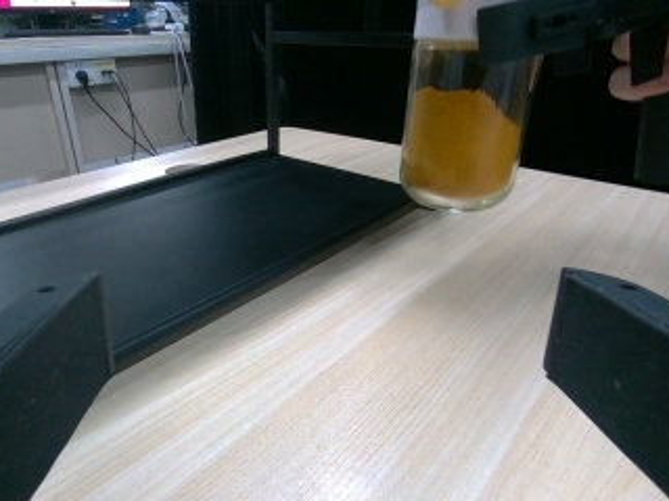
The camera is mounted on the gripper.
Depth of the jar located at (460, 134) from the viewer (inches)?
9 inches
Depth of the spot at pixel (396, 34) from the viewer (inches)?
14 inches
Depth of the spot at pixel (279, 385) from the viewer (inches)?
8 inches
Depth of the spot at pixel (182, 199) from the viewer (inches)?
15 inches
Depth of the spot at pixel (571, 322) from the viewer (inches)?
4 inches
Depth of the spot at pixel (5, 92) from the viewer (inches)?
52 inches
